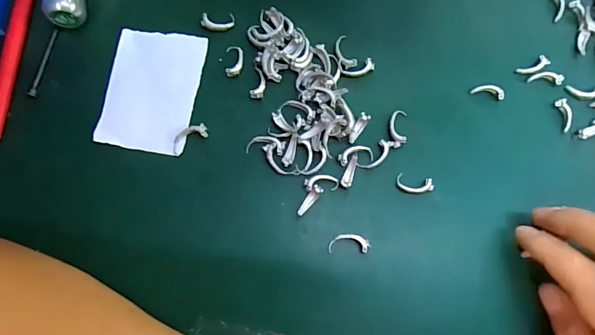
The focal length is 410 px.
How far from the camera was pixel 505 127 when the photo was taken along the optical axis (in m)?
0.250

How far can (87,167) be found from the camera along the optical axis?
246 millimetres

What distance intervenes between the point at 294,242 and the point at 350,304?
0.047 meters

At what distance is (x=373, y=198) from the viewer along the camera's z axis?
23.9cm

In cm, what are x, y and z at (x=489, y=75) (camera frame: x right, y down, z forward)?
(12.0, -5.8, 25.6)

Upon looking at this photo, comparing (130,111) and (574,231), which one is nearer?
(574,231)

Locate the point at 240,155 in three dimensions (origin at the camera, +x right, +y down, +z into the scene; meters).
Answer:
(-0.034, -0.007, 0.244)

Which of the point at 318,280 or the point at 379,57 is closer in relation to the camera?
the point at 318,280

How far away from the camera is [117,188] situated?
0.806 ft

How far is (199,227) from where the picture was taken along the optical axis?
0.239m

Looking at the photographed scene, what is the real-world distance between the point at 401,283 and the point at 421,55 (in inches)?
5.58

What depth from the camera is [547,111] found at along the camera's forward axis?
0.252 m

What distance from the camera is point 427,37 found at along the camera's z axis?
263 mm

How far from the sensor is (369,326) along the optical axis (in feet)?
0.738

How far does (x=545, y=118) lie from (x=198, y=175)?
8.49 inches

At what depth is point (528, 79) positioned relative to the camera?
0.837ft

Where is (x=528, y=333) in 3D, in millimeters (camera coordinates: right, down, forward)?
(130, 93, 225)

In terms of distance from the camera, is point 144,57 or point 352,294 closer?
point 352,294

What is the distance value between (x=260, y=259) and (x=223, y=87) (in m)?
0.107

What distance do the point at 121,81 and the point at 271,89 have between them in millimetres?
91

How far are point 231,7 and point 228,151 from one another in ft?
0.302
